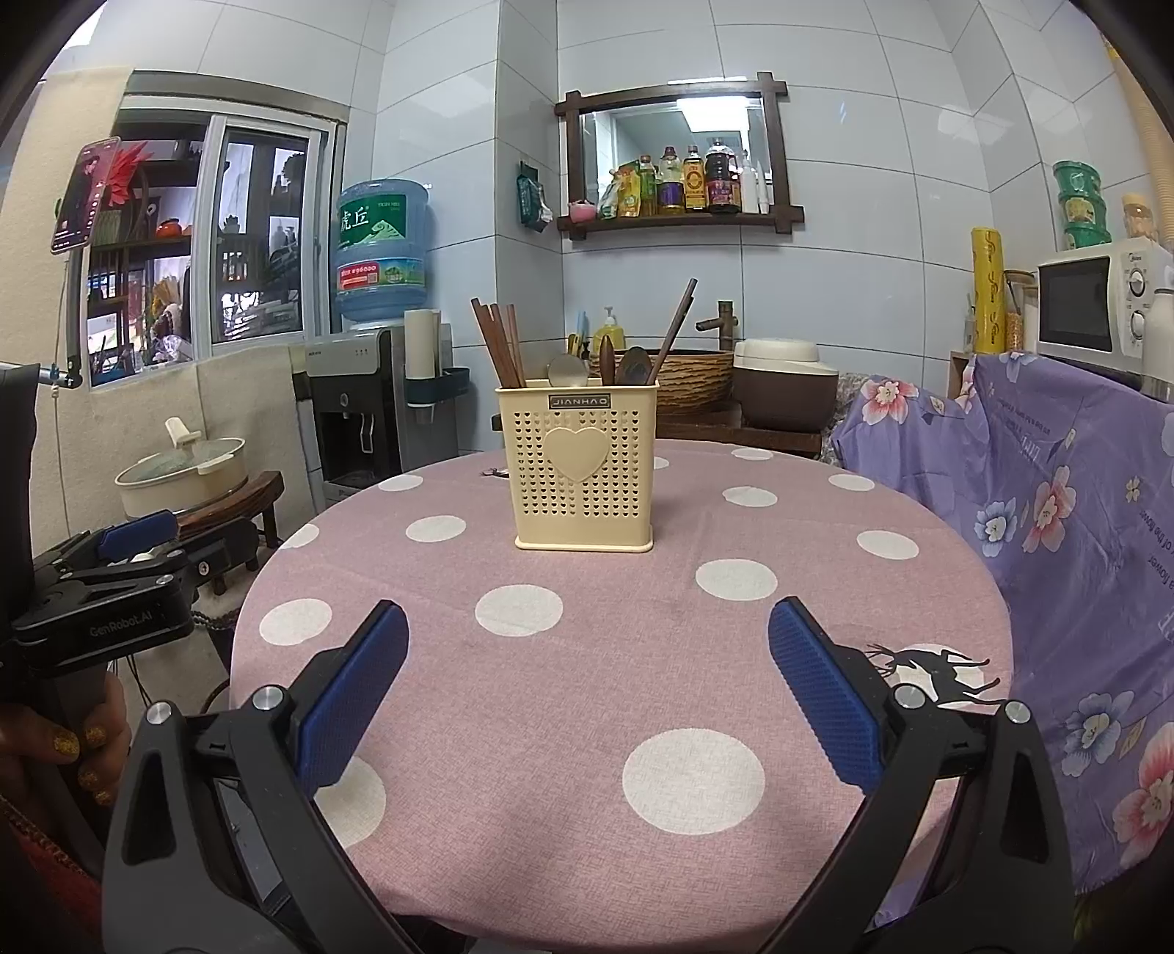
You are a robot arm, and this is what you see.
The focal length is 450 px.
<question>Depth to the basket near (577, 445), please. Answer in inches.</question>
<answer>The depth of the basket near (577, 445) is 15.4 in.</answer>
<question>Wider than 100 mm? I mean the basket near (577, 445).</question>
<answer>yes</answer>
